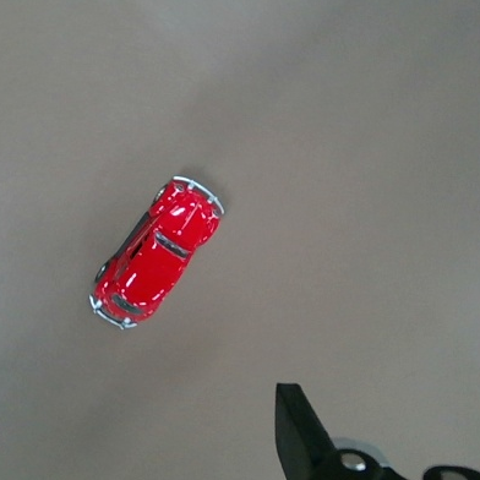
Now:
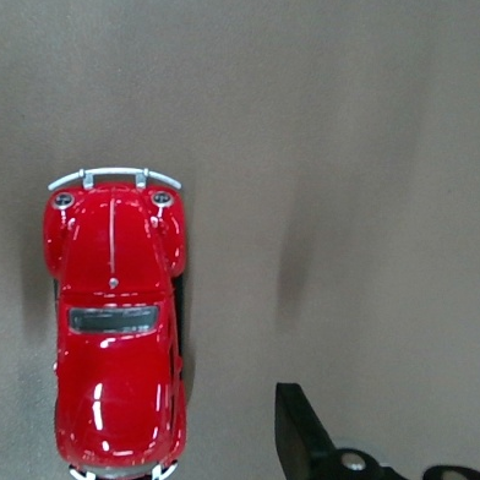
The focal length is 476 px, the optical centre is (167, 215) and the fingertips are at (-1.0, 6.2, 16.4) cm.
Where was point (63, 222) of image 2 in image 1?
[174, 197]
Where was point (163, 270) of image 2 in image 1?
[198, 241]
